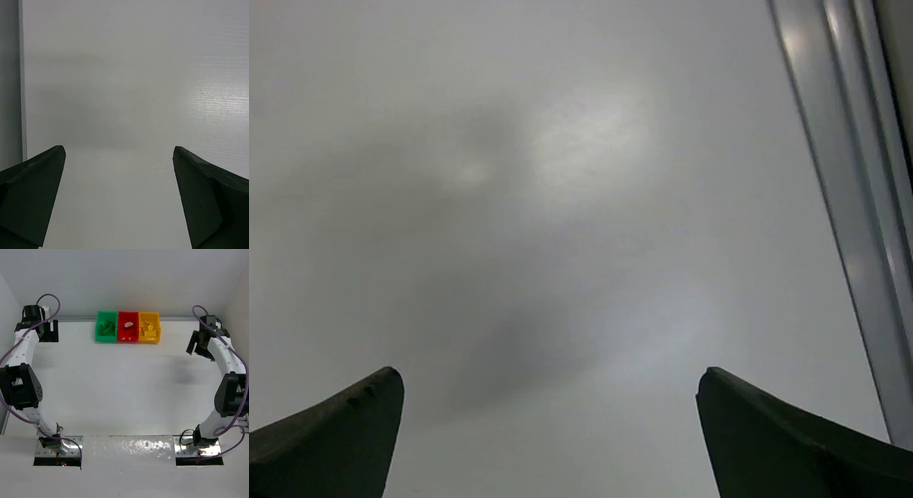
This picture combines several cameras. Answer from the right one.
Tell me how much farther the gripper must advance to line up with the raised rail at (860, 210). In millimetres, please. 164 mm or so.
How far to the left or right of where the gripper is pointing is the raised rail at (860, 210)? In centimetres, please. It comes to 19.7 cm right.
